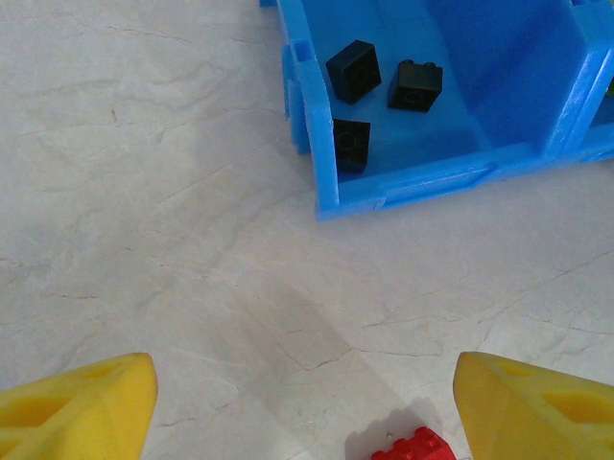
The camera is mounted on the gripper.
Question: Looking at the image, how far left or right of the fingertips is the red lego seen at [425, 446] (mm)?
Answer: right: 75 millimeters

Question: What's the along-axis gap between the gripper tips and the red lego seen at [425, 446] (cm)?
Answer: about 7.8 centimeters

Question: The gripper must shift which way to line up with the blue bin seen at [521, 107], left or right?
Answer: right

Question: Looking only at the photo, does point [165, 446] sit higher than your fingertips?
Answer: nope

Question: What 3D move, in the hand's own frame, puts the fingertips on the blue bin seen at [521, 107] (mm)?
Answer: right: 138 millimeters, up: 39 millimeters, forward: 177 millimeters

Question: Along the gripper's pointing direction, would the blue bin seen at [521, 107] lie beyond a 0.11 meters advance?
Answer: yep

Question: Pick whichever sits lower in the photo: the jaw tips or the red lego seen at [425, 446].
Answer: the red lego seen at [425, 446]

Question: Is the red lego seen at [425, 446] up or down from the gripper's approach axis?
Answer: down

